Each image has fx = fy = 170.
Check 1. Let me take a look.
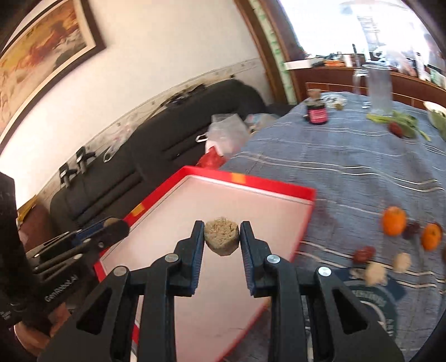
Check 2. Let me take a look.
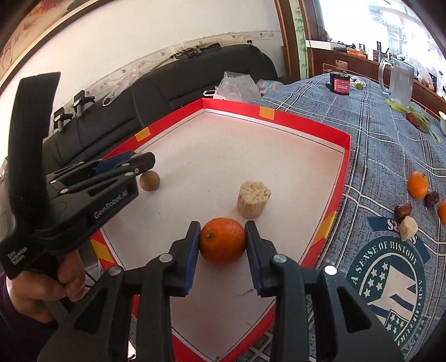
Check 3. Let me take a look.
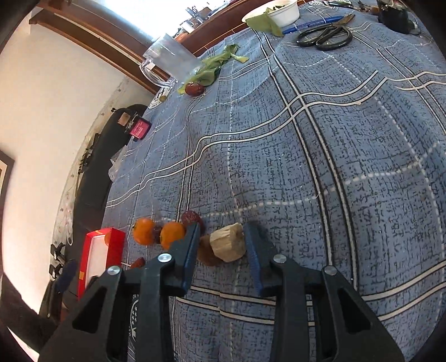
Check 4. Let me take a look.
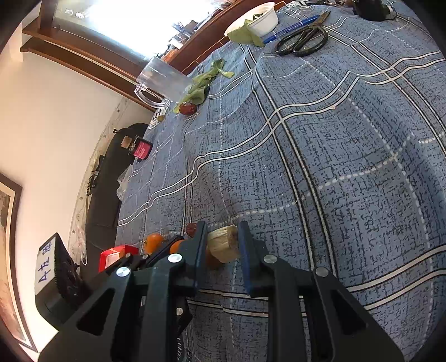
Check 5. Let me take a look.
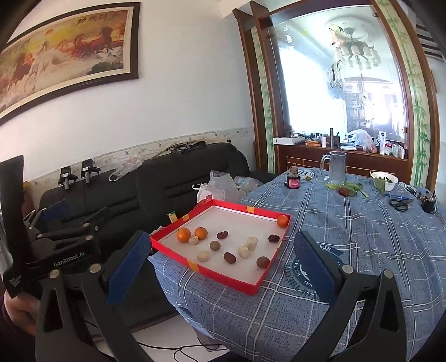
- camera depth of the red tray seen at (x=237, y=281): 24 cm.
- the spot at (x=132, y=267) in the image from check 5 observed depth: 8 cm.
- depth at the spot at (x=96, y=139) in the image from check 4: 121 cm.
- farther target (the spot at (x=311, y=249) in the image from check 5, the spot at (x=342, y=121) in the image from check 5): The spot at (x=342, y=121) in the image from check 5.
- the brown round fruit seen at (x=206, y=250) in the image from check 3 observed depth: 12 cm.
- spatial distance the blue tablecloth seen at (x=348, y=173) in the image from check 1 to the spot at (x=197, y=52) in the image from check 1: 143 cm.
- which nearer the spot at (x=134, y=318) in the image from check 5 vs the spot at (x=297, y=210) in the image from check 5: The spot at (x=297, y=210) in the image from check 5.
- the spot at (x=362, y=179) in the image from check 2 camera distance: 15 cm.
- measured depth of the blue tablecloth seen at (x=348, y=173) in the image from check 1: 22 cm.
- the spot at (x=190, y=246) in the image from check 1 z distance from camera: 9 cm.
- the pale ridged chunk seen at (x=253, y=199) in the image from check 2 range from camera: 12 cm.
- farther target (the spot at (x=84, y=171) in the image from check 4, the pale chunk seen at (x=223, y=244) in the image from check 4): The spot at (x=84, y=171) in the image from check 4.
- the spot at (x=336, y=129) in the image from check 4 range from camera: 11 cm.
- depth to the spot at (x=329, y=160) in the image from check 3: 10 cm.
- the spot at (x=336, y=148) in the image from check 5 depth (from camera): 106 cm.
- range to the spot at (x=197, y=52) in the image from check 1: 109 cm.
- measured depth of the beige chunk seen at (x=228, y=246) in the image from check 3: 11 cm.
